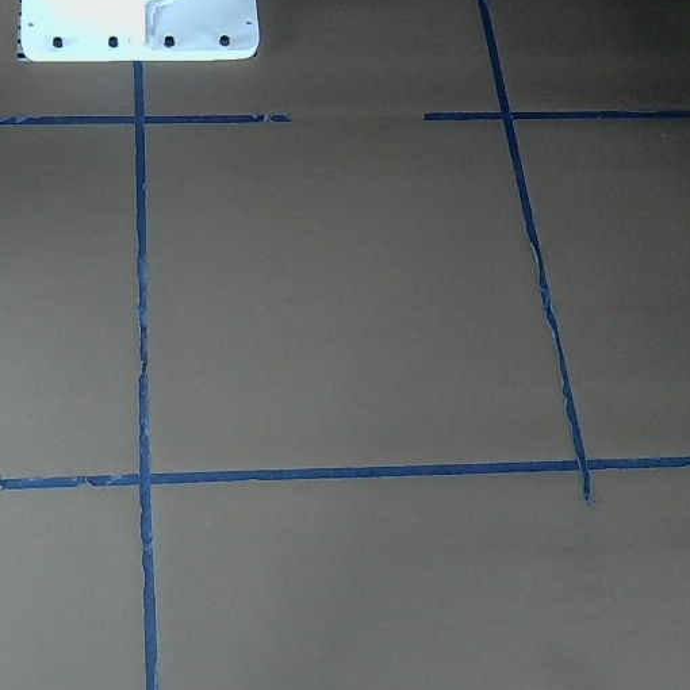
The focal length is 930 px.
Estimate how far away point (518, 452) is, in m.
0.86
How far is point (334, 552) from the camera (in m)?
0.81
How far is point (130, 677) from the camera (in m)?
0.76
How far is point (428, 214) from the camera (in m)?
0.96
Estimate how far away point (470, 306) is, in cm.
91.9
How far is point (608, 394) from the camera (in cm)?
88.5
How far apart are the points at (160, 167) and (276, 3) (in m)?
0.26
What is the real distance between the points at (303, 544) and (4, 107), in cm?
55.7
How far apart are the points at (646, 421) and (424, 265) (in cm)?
25.5
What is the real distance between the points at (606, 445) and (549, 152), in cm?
33.4
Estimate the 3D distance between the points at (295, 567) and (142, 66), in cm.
56.5
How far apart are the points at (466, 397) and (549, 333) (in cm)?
11.5
